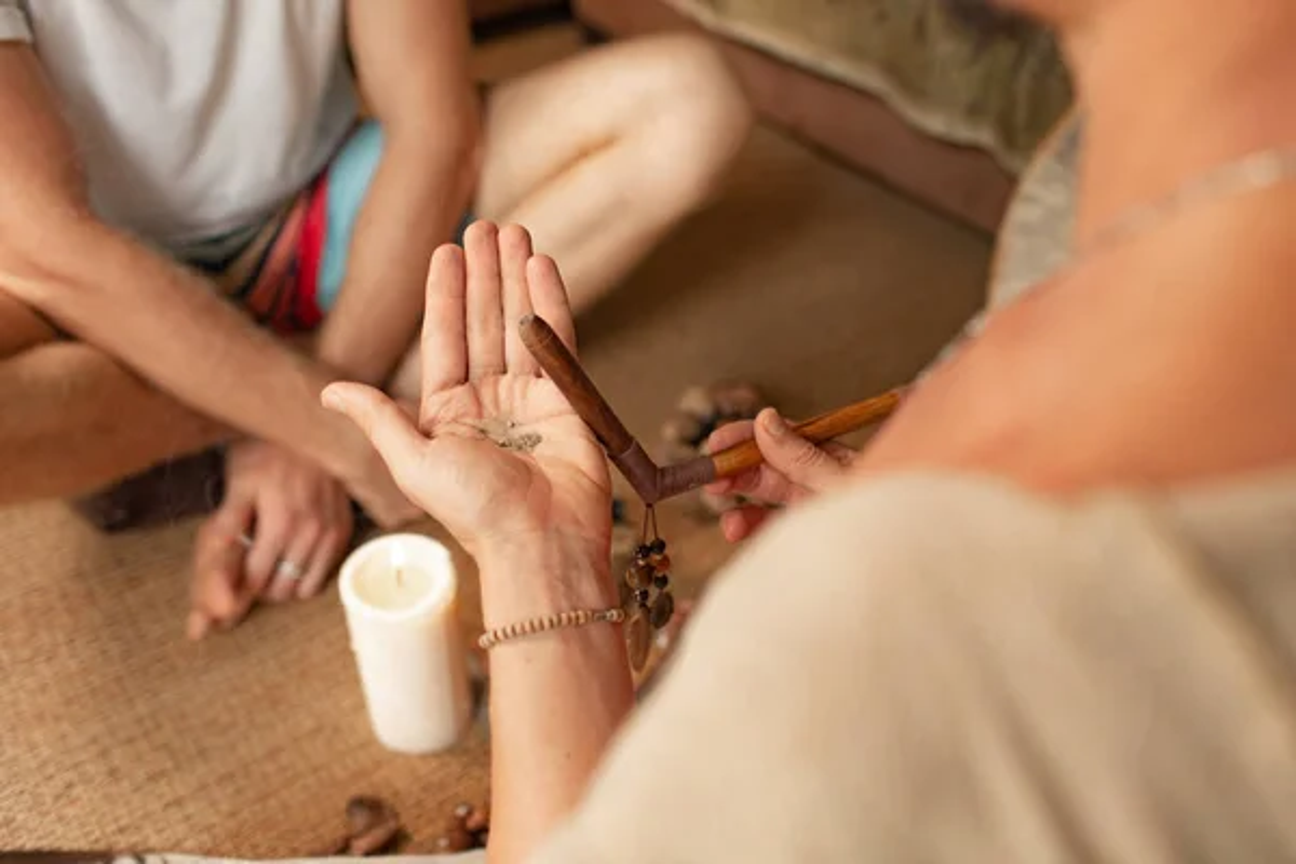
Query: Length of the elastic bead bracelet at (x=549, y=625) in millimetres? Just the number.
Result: 73
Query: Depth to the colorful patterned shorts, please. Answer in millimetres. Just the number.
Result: 1212
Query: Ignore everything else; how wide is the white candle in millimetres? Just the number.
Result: 69
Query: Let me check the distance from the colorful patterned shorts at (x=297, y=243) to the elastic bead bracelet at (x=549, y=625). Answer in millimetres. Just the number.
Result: 431
